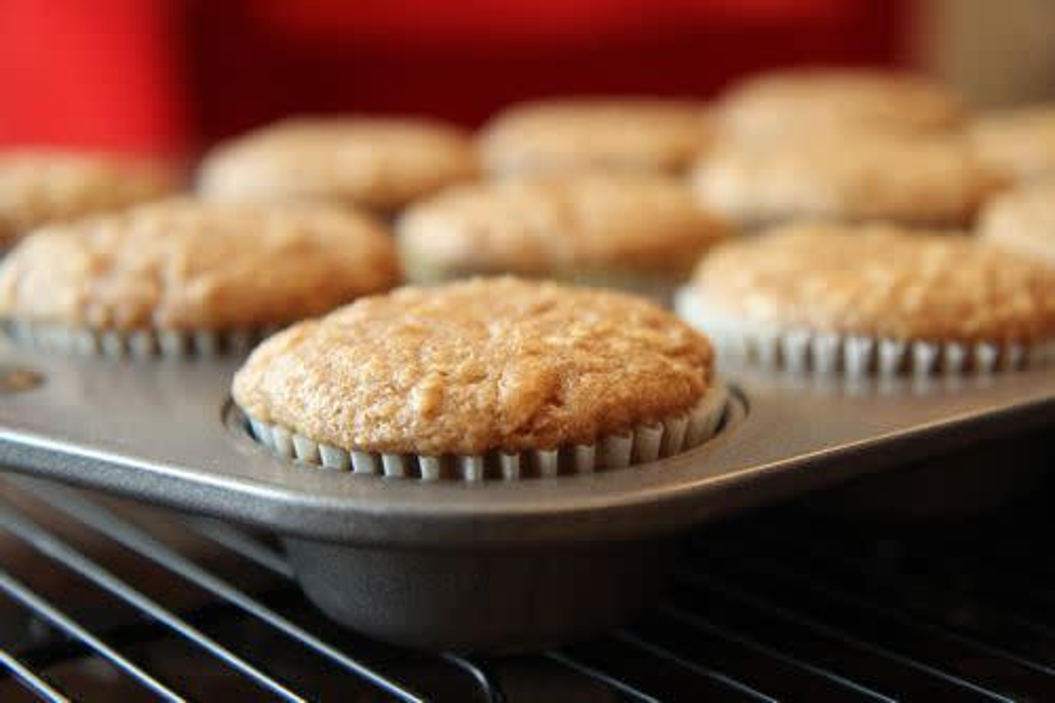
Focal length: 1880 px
Prompt: Please estimate the real-world length of the paper muffin liner at (509, 463), taking its longest visible dimension. Reply in plain English.
Response: From one end to the other, the paper muffin liner at (509, 463) is roughly 67 mm.

Prompt: In the real world, how long is the muffin at (482, 383)? Reply in plain English.
Response: At full length, the muffin at (482, 383) measures close to 72 mm.

Prompt: If I drew a straight line from the muffin at (482, 383) to the paper muffin liner at (509, 463), how long would it be? Reply in plain English.
Response: The muffin at (482, 383) and the paper muffin liner at (509, 463) are 14 mm apart.

